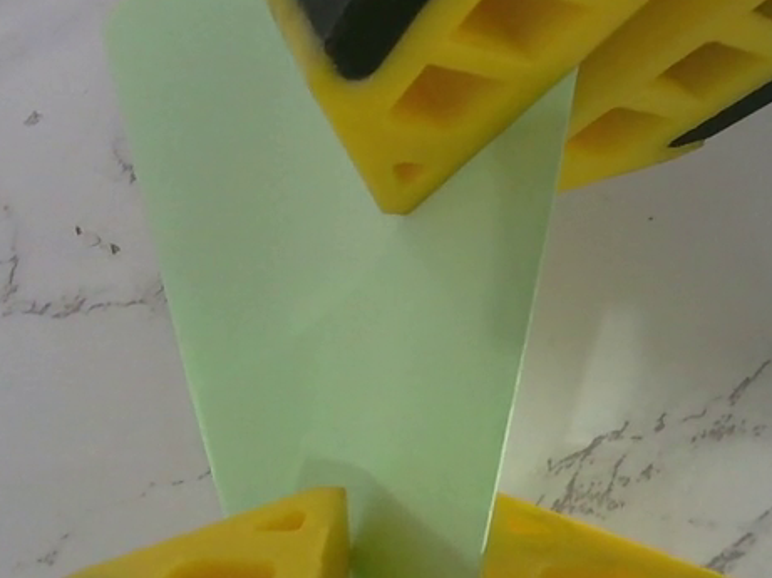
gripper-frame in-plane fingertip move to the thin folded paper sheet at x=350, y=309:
Left: 0.9 centimeters, up: 2.3 centimeters.
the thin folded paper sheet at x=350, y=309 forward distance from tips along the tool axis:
2.3 centimeters.
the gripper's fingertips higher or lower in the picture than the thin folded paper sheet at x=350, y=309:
Lower.
